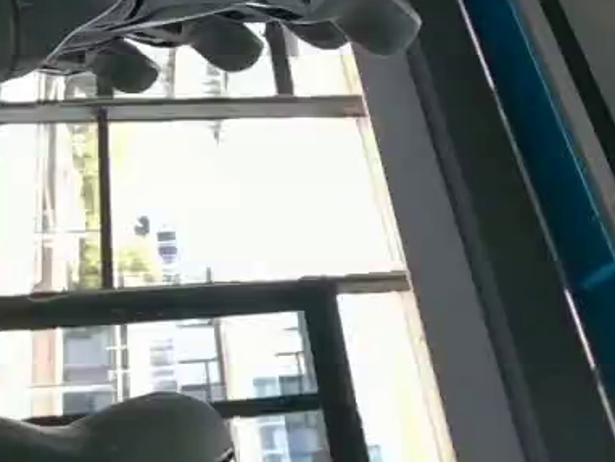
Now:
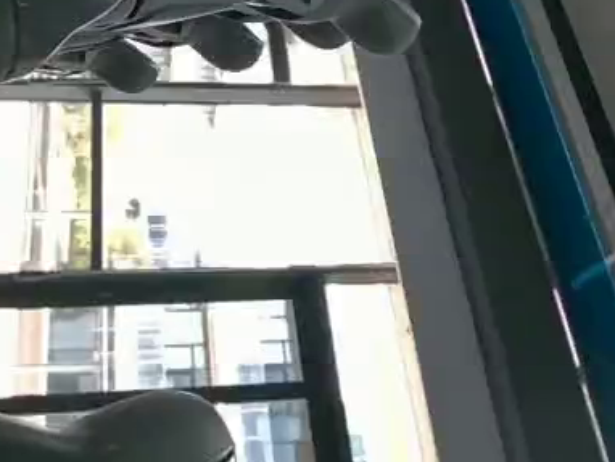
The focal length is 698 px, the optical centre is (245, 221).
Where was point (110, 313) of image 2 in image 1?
[122, 330]
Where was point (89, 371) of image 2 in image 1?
[104, 389]
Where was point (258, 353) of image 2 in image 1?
[272, 366]
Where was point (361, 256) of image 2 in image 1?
[372, 265]
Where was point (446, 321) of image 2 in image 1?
[459, 326]
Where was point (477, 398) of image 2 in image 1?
[493, 403]
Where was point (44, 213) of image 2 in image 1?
[53, 233]
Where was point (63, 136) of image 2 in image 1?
[70, 156]
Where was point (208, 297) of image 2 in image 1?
[220, 311]
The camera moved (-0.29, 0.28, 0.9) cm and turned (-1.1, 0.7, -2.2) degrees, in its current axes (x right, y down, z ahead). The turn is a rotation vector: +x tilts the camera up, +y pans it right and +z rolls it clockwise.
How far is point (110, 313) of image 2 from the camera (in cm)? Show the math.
In image 1: (122, 330)
Lens distortion: small
With the camera's turn undone = (122, 330) rotated by (1.1, -0.7, 2.2) degrees = (110, 312)
Shift in y = 312 - 313 = -1 px, too small to triangulate
Depth ≈ 344.4 cm
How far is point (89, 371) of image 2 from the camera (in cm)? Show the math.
In image 1: (104, 389)
Lens distortion: small
With the camera's turn undone = (104, 389) rotated by (1.1, -0.7, 2.2) degrees = (90, 370)
Shift in x = 90 - 89 = 1 px, too small to triangulate
Depth ≈ 331.9 cm
